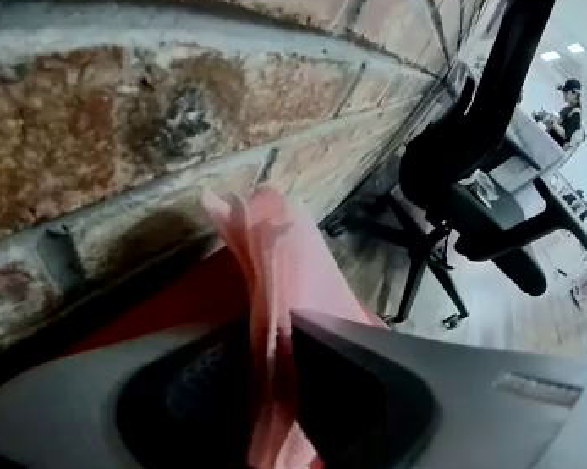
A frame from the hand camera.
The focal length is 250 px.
The range from the camera to point (345, 248) is 102cm.
Comparing how far point (322, 41) and point (112, 109) are from the camera, the nearer is point (112, 109).
The depth of point (356, 285) is 94cm.
As for point (148, 166) and point (378, 242), the farther away is point (378, 242).
In camera coordinates, point (252, 0) has a depth of 5cm.
A string stretched from point (252, 0) to point (112, 109) would measure 5cm.
